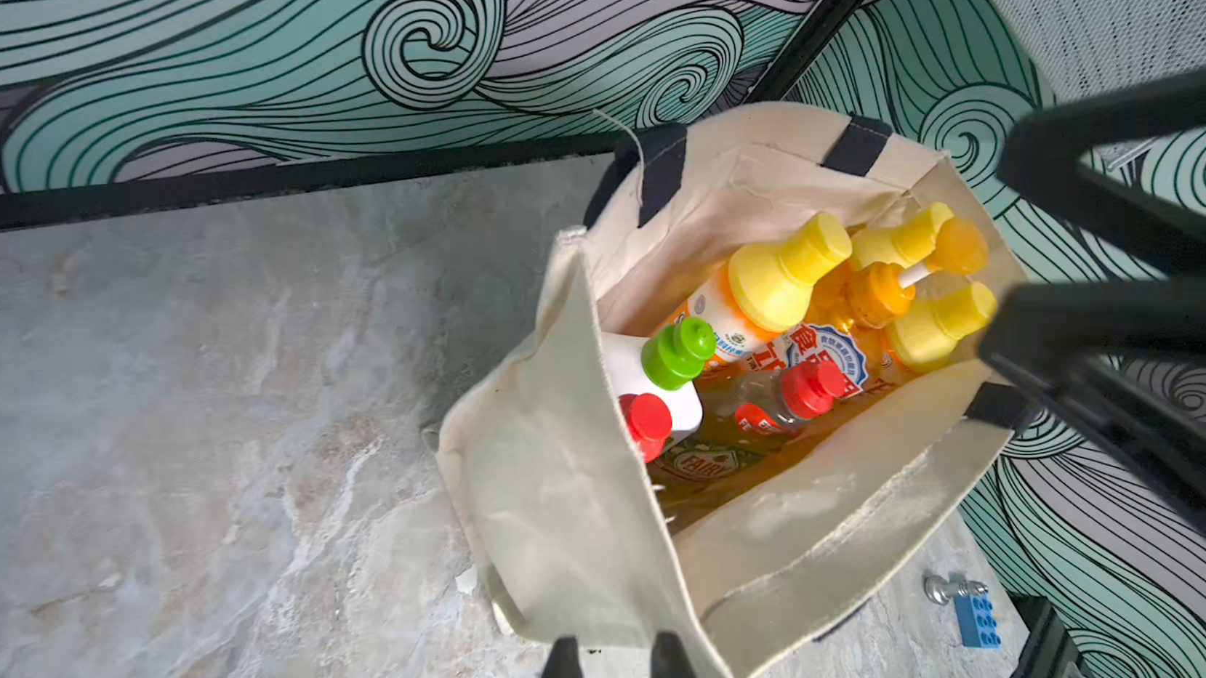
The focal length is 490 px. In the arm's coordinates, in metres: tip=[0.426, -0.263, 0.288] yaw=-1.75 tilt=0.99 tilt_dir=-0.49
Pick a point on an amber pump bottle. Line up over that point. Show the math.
Amber pump bottle: pixel (886, 291)
Where the gripper would land: (437, 632)
Error right in the picture ≈ 0.209 m
Error up in the picture ≈ 0.175 m
Picture right, in the arm's axes = (cos(yaw), sin(yaw)) = (cos(-1.75), sin(-1.75)) = (-0.178, -0.984)
Picture up, in the arm's axes = (-sin(yaw), cos(yaw)) = (0.984, -0.178)
Move = error right × picture right + error up × picture up = 0.209 × (-0.178, -0.984) + 0.175 × (0.984, -0.178) = (0.135, -0.237) m
New position = tip + move = (0.426, -0.263) + (0.135, -0.237) = (0.561, -0.500) m
Distance to move = √(0.135² + (-0.237)²) = 0.273 m
Lined up already (within 0.02 m)? 0.273 ≥ 0.02, so no
